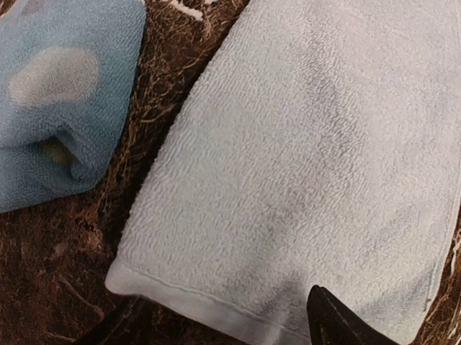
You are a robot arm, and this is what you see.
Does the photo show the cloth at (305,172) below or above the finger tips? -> above
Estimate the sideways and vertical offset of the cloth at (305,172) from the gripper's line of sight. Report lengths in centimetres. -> 3.3 cm to the right and 4.5 cm up
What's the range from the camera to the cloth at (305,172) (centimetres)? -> ~10.4 cm
